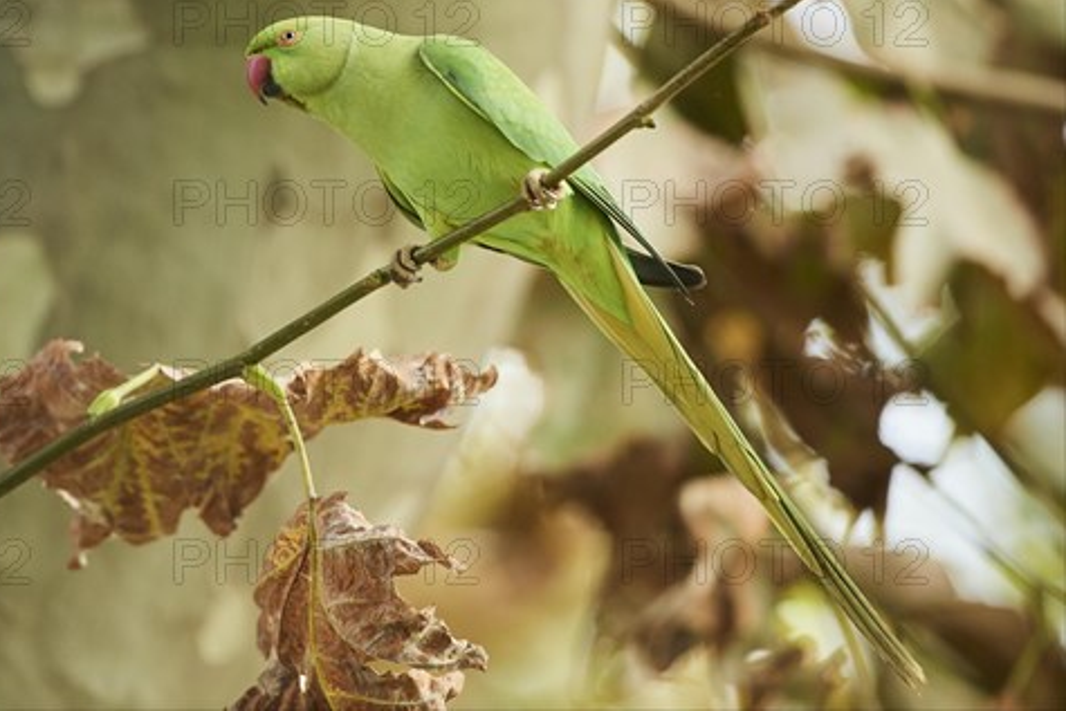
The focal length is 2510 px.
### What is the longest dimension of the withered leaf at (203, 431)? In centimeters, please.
18.1 cm

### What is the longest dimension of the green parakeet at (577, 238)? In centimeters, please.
40.0 cm

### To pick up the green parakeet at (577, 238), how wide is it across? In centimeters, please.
7.8 cm

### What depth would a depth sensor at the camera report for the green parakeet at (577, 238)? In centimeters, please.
111.3 cm

